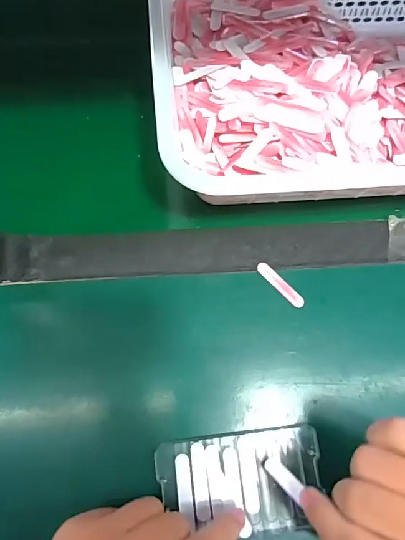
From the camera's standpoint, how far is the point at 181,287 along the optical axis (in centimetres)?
32.9

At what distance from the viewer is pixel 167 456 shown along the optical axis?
288 mm

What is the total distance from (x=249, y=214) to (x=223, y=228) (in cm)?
2.9

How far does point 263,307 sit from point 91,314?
145 millimetres

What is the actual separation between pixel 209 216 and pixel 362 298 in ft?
0.510

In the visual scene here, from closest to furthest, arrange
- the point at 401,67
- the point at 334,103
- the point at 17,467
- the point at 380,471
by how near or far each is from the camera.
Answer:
the point at 380,471, the point at 17,467, the point at 334,103, the point at 401,67

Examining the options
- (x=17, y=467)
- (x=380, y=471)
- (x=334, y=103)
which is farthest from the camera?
(x=334, y=103)

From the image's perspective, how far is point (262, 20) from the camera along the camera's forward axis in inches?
14.25

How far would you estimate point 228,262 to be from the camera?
0.344 m

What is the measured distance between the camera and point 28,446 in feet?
0.961

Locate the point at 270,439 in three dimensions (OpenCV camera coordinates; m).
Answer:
(0.051, 0.128, 0.292)

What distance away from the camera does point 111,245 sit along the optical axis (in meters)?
0.347

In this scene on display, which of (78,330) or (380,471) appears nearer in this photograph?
(380,471)

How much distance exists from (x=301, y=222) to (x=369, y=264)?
71 millimetres

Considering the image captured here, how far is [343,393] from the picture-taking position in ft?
1.029

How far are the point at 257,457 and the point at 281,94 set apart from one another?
294 millimetres

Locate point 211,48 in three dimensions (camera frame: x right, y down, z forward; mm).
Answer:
(8, -203, 354)

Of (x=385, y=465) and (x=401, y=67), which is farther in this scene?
(x=401, y=67)

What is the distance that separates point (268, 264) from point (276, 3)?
25.5cm

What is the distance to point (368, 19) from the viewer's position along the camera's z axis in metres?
0.428

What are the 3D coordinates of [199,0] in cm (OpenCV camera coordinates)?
(-0.3, -26.7, 38.3)

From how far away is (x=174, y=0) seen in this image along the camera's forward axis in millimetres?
380

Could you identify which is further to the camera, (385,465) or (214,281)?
(214,281)
